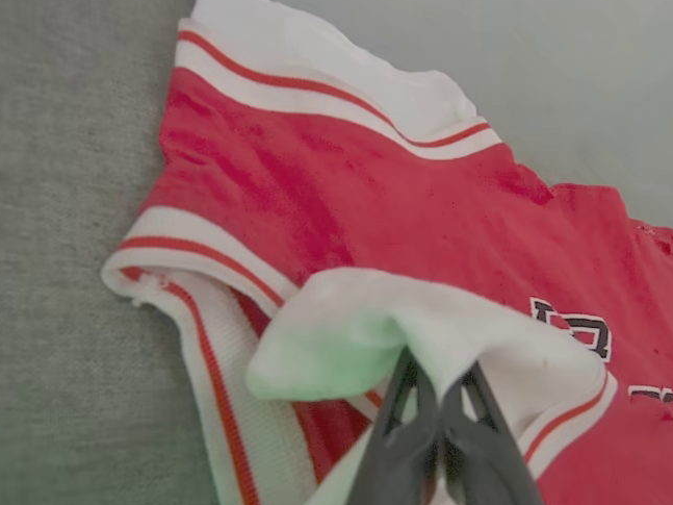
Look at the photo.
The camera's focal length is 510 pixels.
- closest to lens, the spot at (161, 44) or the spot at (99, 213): The spot at (99, 213)
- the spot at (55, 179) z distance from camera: 6.1 inches
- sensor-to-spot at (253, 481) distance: 5.1 inches
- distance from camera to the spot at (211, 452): 5.4 inches
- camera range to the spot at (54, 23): 7.5 inches
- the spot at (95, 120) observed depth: 6.8 inches
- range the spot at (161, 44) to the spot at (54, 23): 1.3 inches
